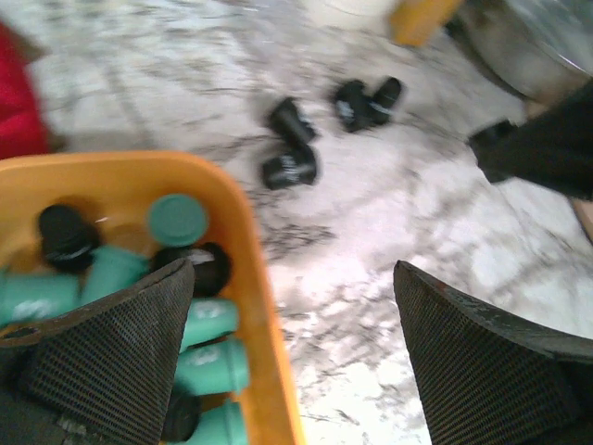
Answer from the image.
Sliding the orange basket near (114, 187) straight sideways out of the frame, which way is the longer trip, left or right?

Right

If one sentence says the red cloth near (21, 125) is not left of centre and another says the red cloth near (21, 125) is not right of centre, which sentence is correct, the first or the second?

The second

